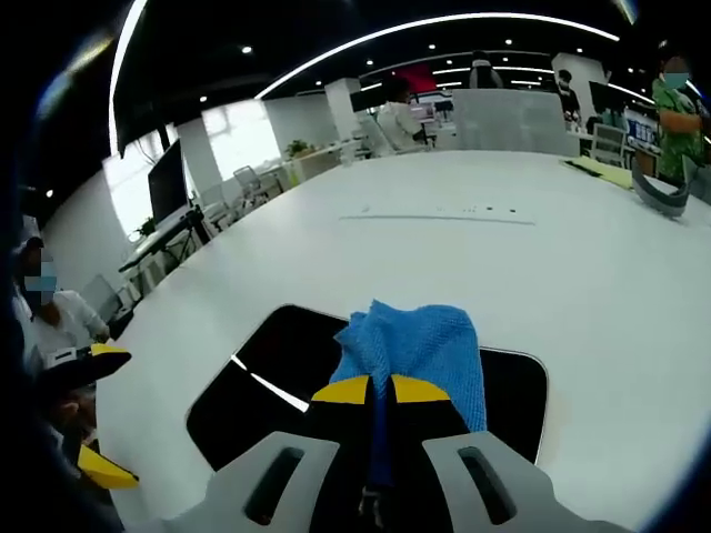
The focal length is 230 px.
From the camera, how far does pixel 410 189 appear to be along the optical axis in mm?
444

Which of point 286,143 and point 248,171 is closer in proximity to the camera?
point 248,171

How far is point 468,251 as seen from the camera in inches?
8.98

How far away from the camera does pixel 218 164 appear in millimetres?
3584

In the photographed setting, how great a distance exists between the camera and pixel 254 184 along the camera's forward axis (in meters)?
3.409

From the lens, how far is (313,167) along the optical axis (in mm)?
3382

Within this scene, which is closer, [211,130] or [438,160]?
[438,160]

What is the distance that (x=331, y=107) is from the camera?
501.9 cm

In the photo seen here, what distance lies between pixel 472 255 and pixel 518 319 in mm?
92

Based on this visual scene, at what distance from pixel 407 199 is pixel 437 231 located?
0.142m

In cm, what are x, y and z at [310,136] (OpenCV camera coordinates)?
(-149.1, -350.9, 514.4)

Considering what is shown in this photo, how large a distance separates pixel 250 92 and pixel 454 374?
234.85 inches

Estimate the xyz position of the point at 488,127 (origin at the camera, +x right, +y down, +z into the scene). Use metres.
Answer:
(0.448, -0.545, 0.667)

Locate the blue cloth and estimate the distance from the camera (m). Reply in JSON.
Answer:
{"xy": [417, 344], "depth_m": 0.120}

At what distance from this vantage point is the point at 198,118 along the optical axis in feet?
9.564

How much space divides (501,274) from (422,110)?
2946mm

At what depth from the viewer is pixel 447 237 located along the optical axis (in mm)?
263

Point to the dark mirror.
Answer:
[261,389]

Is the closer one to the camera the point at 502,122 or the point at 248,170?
the point at 502,122
